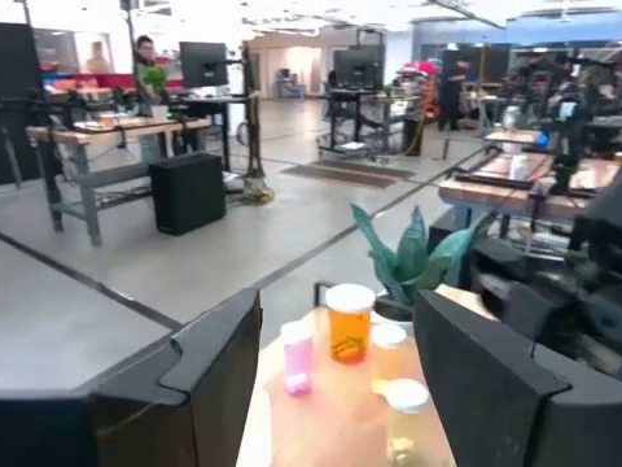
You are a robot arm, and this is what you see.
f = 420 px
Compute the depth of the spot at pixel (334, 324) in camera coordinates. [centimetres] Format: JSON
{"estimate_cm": 41}
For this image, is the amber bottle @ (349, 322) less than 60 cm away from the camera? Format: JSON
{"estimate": true}
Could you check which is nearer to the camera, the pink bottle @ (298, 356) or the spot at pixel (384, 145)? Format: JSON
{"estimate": "pink bottle @ (298, 356)"}
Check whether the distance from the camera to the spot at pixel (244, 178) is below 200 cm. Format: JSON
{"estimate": false}
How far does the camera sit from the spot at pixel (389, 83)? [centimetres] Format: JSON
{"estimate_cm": 557}
